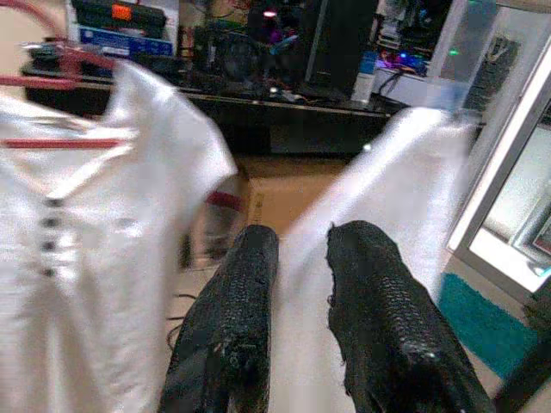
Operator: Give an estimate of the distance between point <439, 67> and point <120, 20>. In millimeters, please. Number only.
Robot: 1030
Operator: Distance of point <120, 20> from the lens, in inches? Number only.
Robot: 44.4
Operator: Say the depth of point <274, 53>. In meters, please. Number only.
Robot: 1.013
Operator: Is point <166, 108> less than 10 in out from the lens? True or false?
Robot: False.
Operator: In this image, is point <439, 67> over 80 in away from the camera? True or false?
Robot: False.
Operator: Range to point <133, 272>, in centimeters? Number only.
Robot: 45.2
